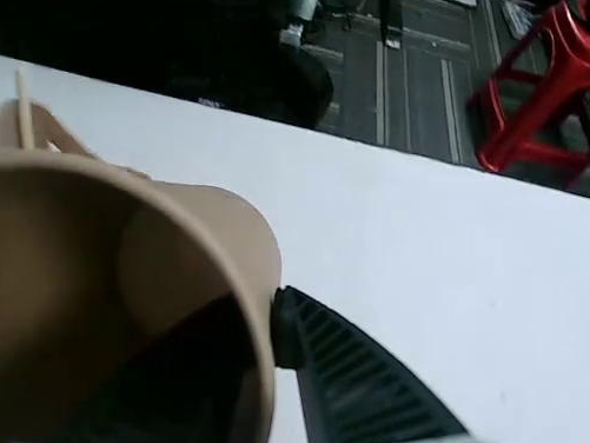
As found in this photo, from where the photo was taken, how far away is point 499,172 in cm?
166.0

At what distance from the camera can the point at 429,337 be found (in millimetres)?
428

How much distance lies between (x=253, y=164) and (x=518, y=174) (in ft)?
4.57

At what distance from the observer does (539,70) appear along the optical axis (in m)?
1.87

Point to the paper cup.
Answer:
(74,265)

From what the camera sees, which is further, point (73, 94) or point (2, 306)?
point (73, 94)

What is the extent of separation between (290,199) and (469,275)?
0.572ft

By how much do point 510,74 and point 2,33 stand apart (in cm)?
149.9

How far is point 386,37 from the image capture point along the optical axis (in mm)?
1875

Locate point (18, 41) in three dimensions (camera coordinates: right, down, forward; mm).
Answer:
(-412, -268, 809)

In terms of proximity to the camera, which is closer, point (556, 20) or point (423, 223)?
point (423, 223)

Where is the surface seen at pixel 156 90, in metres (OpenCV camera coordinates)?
(-0.221, -0.209, 0.858)

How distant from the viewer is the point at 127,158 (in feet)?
1.54

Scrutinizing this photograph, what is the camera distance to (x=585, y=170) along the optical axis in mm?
1729

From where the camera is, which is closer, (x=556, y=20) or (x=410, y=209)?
(x=410, y=209)

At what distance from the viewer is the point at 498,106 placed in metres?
1.65

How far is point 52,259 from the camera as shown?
14.3cm

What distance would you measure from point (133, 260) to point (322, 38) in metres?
1.75
